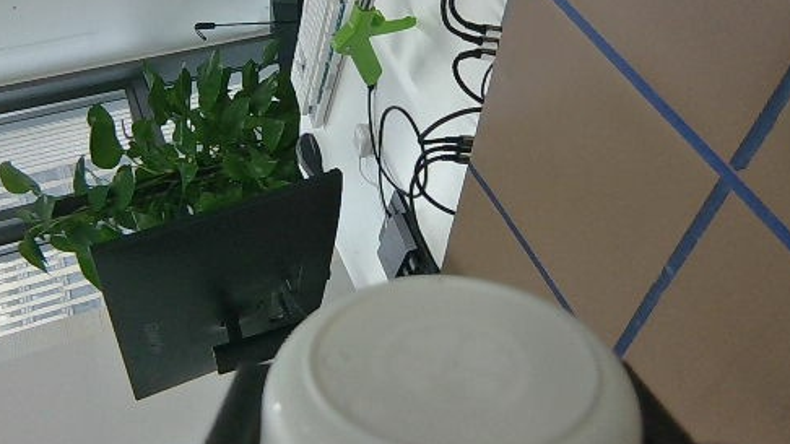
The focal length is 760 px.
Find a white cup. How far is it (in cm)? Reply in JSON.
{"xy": [428, 392], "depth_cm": 11.3}
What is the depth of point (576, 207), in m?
0.609
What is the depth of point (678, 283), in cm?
51.5
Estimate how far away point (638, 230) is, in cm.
54.3
